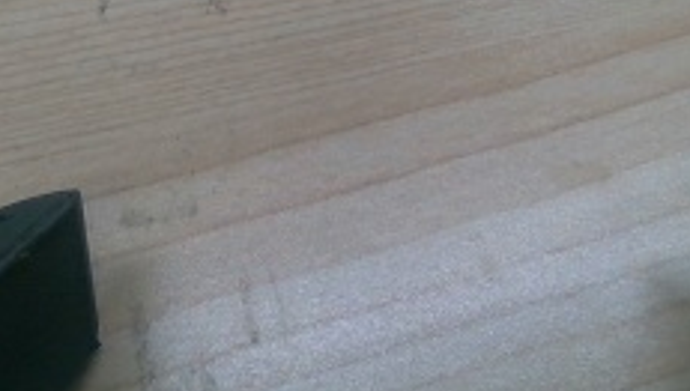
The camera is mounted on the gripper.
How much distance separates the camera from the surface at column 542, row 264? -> 104 millimeters.
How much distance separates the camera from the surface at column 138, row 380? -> 96 millimeters.
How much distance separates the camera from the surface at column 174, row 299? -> 101 millimeters.
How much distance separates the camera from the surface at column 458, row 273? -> 103 millimeters.
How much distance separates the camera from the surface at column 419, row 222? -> 106 millimeters.
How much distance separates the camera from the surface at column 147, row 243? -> 104 millimeters.
